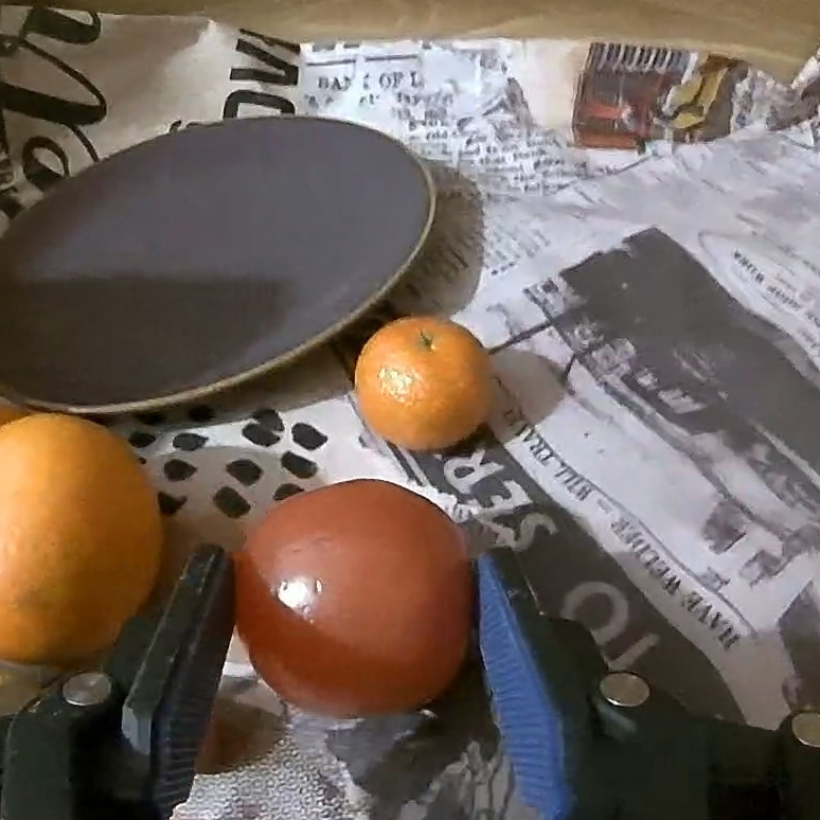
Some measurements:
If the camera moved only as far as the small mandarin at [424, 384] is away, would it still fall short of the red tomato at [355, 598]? no
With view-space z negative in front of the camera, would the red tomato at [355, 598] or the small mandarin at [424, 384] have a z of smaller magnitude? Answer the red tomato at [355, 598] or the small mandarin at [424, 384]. the red tomato
